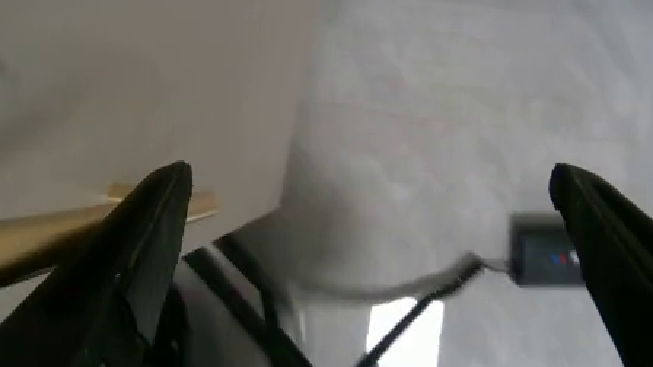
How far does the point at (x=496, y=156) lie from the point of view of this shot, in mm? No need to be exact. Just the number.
742
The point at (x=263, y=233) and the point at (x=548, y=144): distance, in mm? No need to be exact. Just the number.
475
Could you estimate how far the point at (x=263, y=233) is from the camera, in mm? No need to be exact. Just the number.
777
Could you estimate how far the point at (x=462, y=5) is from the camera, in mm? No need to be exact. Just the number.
739
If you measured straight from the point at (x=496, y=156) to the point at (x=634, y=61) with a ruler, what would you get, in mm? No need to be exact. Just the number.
261
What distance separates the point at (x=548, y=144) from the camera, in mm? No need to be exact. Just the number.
736
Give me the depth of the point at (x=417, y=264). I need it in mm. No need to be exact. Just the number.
758
